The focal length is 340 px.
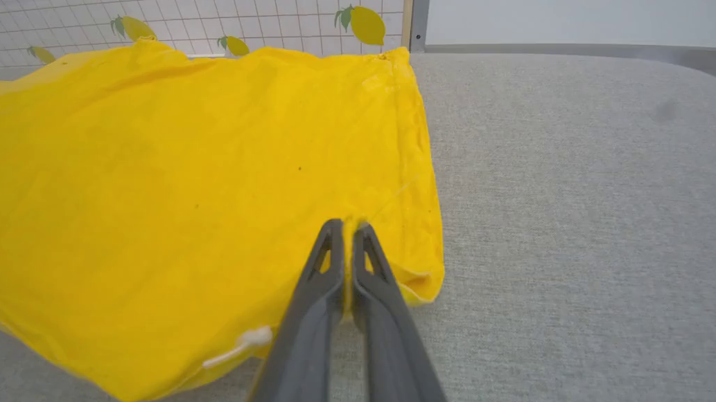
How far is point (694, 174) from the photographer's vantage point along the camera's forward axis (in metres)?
0.23

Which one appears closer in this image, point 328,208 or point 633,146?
point 328,208

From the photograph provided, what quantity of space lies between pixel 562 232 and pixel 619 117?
0.15 meters

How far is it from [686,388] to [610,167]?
0.446 ft

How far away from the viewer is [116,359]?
0.475 feet

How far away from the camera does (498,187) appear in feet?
0.72

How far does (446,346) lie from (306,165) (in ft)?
0.45

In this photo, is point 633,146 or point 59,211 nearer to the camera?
point 59,211

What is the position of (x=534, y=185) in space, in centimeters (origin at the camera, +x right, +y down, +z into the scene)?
(11.0, -1.0, 22.1)

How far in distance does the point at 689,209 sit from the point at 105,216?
1.160ft

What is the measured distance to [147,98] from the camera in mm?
291

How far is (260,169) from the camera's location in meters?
0.23

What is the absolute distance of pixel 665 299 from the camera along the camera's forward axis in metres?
0.17

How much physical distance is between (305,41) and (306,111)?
2.164 ft

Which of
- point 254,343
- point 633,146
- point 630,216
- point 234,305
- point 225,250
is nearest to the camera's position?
point 254,343

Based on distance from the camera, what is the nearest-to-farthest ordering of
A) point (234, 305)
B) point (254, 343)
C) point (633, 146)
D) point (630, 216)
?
1. point (254, 343)
2. point (234, 305)
3. point (630, 216)
4. point (633, 146)

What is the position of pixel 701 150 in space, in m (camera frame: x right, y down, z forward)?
(0.245, -0.036, 0.252)

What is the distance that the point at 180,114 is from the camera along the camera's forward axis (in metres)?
0.27

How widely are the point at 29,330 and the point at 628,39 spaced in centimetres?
132.0

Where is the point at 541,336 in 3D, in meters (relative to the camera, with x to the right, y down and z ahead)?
(0.083, 0.062, 0.160)

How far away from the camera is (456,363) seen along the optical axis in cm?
15.2

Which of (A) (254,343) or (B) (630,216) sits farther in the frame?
(B) (630,216)

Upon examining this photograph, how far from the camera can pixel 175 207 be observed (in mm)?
205
